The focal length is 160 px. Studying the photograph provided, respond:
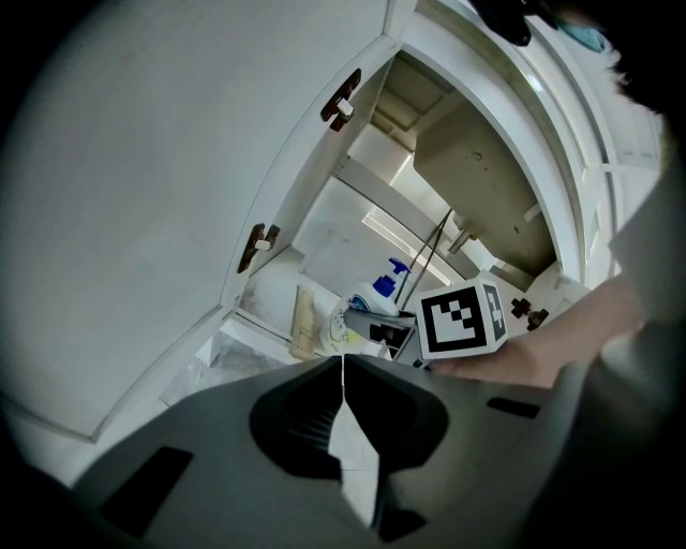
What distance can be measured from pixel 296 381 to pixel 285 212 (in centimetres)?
30.9

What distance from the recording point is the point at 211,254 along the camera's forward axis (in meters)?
0.110

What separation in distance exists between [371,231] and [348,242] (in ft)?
0.333

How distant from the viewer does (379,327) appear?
0.617 ft

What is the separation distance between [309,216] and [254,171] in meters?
0.509

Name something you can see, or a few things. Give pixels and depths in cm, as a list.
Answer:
- tan packet (312, 323): 29.0 cm

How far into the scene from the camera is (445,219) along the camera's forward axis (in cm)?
55.4

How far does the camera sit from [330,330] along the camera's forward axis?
27.0cm

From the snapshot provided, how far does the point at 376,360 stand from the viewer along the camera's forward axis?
92 millimetres

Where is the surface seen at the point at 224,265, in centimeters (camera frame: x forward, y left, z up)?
(13.8, 11.6, 1.0)

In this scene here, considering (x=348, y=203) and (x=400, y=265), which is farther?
(x=348, y=203)

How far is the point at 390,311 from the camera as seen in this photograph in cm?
22.9

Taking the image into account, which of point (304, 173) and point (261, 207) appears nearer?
point (261, 207)

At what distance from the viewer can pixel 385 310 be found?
22.8cm

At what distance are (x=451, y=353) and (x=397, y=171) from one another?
2.044 ft

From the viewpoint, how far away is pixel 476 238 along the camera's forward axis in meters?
0.420

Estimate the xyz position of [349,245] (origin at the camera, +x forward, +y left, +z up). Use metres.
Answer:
(0.649, -0.027, 0.126)

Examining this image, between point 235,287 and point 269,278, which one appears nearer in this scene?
point 235,287
